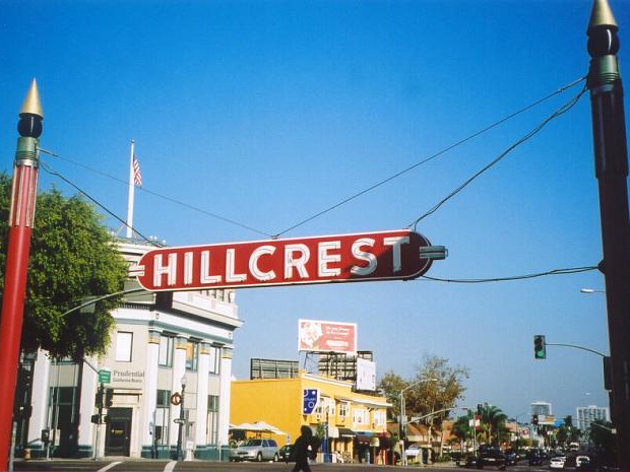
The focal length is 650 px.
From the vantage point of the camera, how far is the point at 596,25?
11.7 meters

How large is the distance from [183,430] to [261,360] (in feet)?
88.6

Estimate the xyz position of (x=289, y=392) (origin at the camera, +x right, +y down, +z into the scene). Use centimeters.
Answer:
(-235, 1418, 5900)

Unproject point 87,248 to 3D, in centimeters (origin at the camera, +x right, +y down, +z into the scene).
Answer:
(-909, 49, 2595)

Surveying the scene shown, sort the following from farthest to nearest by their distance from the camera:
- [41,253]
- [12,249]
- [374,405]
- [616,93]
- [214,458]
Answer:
[374,405]
[214,458]
[41,253]
[12,249]
[616,93]

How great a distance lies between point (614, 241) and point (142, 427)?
1525 inches

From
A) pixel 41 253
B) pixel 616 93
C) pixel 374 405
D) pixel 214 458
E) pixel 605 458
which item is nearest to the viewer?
pixel 616 93

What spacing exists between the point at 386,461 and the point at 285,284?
61709mm

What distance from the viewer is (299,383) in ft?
193

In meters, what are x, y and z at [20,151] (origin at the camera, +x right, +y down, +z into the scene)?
(-7.53, -2.16, 16.57)

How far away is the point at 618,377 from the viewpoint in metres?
10.6

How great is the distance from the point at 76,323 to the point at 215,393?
86.3 ft

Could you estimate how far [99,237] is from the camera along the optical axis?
27452 mm

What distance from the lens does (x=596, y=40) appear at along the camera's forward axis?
11.6m

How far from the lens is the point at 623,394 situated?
1069 centimetres

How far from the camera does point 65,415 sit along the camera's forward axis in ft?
138

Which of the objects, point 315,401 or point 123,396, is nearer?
point 123,396

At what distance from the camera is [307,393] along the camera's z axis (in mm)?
57214

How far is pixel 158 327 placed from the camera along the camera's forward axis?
4501cm

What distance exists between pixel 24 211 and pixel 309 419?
4689 centimetres

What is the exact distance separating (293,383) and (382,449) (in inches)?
790

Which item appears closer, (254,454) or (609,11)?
(609,11)
